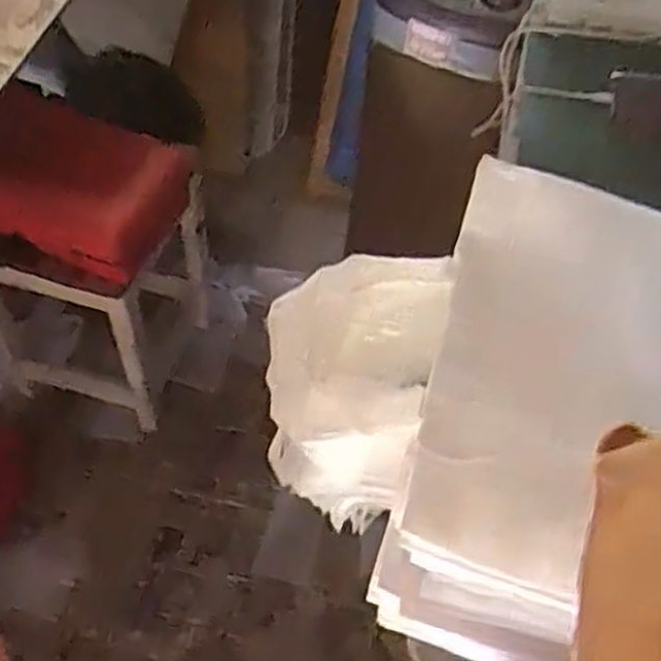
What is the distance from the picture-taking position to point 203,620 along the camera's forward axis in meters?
1.355

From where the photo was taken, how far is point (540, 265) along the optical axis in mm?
630

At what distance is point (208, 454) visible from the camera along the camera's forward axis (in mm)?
1512

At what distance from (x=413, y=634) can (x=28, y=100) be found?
1164 millimetres

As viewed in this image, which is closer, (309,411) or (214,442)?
(309,411)

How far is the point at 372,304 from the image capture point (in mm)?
632

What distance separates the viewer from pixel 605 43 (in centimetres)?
98.8

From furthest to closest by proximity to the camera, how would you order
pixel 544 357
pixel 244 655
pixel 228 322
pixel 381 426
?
pixel 228 322, pixel 244 655, pixel 544 357, pixel 381 426

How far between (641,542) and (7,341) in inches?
56.46

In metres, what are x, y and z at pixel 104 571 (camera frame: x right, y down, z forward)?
(-0.412, 0.441, 1.401)

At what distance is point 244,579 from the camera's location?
1.393 metres

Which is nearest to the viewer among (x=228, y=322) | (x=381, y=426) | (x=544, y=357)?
(x=381, y=426)

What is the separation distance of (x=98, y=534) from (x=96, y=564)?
2.26 inches

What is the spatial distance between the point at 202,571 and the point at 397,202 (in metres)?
0.882

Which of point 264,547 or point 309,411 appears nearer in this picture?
point 309,411

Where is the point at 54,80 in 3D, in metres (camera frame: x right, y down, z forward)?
(-0.634, -0.571, 1.814)

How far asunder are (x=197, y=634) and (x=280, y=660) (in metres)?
0.152

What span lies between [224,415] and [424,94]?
687 millimetres

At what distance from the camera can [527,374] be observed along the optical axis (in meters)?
0.620

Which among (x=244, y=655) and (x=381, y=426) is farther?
(x=244, y=655)

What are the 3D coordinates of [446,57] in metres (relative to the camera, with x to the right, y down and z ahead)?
(0.161, -0.386, 1.187)

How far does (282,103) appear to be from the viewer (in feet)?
6.008

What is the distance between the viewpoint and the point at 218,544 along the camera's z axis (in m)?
1.429
